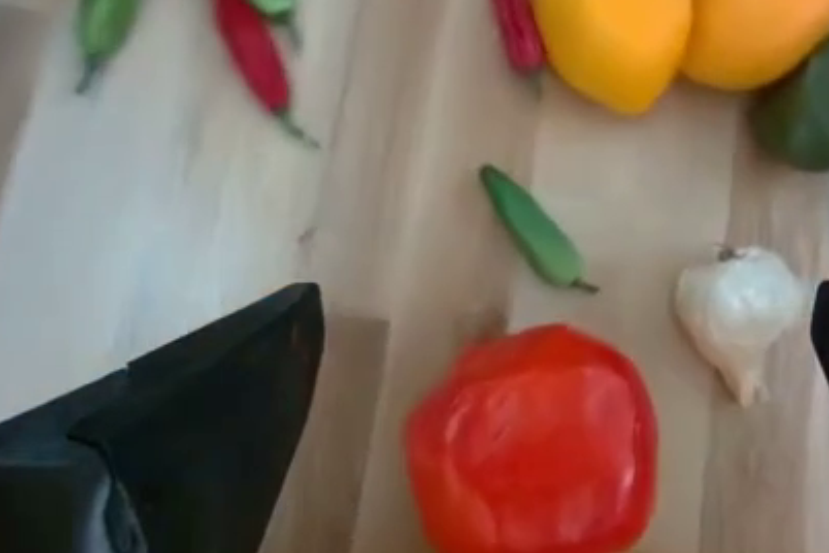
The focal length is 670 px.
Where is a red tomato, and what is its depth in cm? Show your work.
Pixel: (531, 434)
Edges: (407, 445), (654, 445)
Size in the image = 654 − 407 = 247 px
True size ≈ 7.6 cm
Depth = focal length × true size / size in the image = 670 × 7.6 / 247 = 20.6 cm
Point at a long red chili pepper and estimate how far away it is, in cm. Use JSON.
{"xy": [242, 25], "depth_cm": 23.4}
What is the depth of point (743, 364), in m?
0.246
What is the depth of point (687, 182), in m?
0.281
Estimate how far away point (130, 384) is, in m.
0.071
